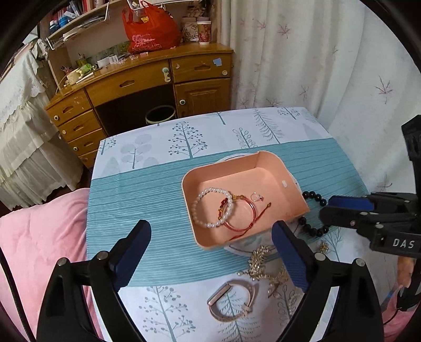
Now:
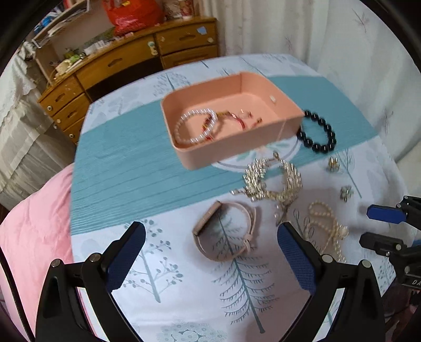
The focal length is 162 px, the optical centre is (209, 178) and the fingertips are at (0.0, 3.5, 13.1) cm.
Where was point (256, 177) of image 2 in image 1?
[258, 263]
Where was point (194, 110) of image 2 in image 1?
[211, 188]
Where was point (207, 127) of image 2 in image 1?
[223, 212]
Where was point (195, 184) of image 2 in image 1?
[209, 263]
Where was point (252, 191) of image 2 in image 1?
[254, 274]
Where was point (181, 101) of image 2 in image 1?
[200, 176]
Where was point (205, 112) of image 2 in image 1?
[221, 193]
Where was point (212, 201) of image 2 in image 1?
[222, 282]
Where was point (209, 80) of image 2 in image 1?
[228, 160]
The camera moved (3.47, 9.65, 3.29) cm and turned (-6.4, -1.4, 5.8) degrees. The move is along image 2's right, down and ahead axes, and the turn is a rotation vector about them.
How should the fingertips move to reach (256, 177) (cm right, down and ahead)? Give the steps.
In image 1: (258, 263)
Lens distortion: too large to triangulate
Depth ~ 19.2 cm
Right of the camera = (x - centre x) * depth / focal length = (256 - 209) * 19.2 / 162 = 5.6 cm
Down from the camera = (y - centre y) * depth / focal length = (177 - 178) * 19.2 / 162 = -0.1 cm
From the fingertips = (right, down, depth) - fingertips = (5.6, -0.1, 19.2) - (0.0, 3.5, 13.1) = (5.6, -3.6, 6.1) cm
If I closed now, would that point be between the fingertips? no
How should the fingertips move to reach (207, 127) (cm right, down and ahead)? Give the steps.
In image 1: (223, 212)
Lens distortion: small
Corrected for the turn = (223, 212) rotated by (6.4, 1.4, -5.8) degrees = (229, 192)
Parallax in y = 192 - 127 = 65 px
Pixels from centre = 192 - 178 = 14 px
Depth = (focal length * move down - pixels from centre * move ahead) / parallax = (162 * 9.65 - 14 * 3.29) / 65 = (1563.3 - 46.06) / 65 = 1517.24 / 65 = 23.3 cm
Right of the camera ~ -0.3 cm
Down from the camera ~ -7.5 cm
From the fingertips = (right, down, depth) - fingertips = (-0.3, -7.5, 23.3) - (0.0, 3.5, 13.1) = (-0.3, -11.0, 10.2) cm
If I closed now, would that point be between the fingertips? no
